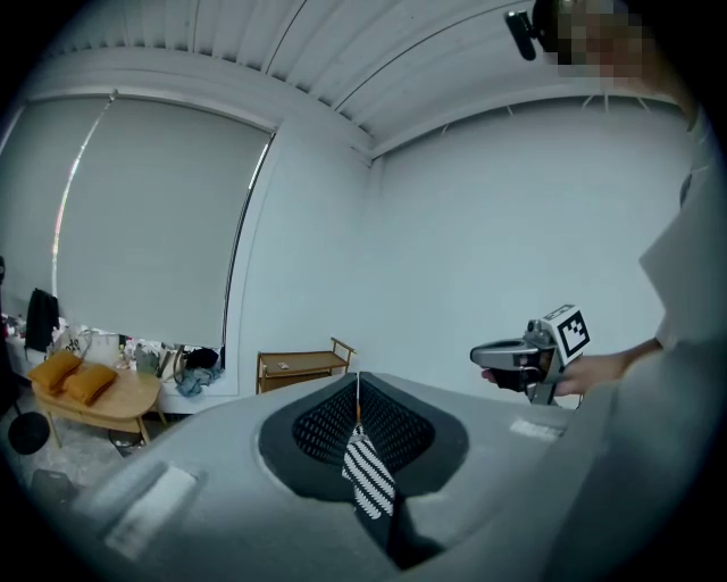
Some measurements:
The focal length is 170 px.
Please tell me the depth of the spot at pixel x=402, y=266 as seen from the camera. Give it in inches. approximately 55.6 inches
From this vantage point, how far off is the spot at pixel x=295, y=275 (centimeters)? approximately 135.8 centimeters
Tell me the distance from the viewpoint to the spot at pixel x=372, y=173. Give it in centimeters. approximately 173.7 centimeters
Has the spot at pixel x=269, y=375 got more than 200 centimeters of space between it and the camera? no
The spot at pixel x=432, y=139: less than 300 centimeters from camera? yes
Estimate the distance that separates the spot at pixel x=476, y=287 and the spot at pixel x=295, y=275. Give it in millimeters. approximately 1347 millimeters
